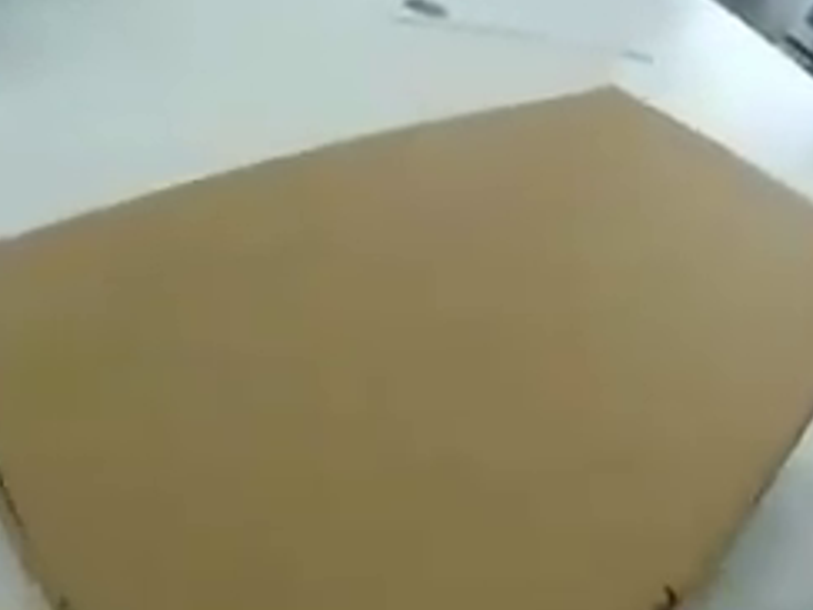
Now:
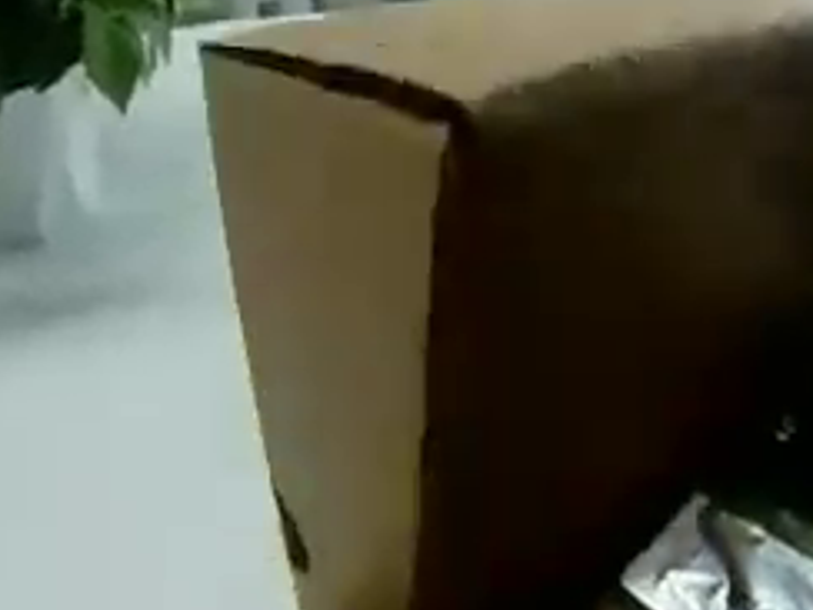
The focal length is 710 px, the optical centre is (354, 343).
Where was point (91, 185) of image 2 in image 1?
out of view
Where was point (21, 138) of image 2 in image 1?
out of view
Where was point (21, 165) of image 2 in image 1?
out of view
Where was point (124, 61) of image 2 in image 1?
out of view
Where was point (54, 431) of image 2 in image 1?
out of view
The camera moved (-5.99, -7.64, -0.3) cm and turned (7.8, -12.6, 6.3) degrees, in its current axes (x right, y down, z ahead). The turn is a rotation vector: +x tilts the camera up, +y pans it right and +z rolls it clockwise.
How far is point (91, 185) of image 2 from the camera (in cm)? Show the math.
Same point in image 1: out of view, so can't triangulate
Depth by eye ≈ 53.8 cm
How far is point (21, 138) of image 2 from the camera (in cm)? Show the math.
Same point in image 1: out of view, so can't triangulate
Depth by eye ≈ 43.3 cm
